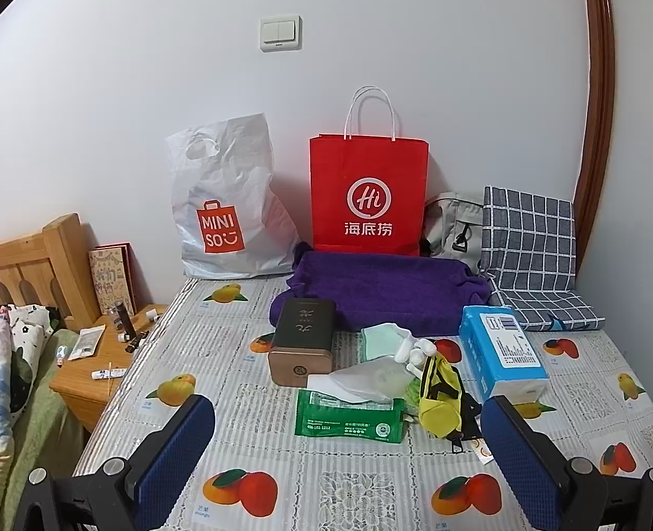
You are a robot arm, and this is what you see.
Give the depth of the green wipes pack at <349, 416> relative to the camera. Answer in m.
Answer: 0.333 metres
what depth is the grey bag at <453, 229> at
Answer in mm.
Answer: 646 millimetres
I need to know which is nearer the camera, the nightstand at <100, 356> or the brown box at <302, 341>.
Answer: the brown box
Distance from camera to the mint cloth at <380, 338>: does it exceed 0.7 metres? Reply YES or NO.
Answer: NO
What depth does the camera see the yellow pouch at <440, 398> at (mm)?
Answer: 329 millimetres
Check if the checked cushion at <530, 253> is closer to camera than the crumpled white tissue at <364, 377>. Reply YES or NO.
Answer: NO
